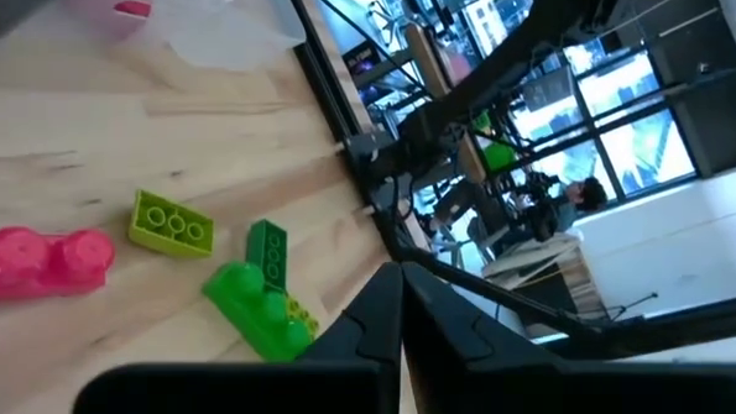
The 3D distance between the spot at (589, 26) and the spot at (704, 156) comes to 459.1 centimetres.
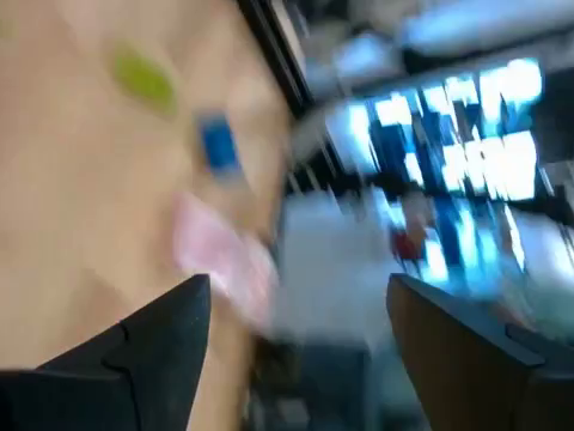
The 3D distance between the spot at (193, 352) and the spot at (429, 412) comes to 5.4 centimetres.
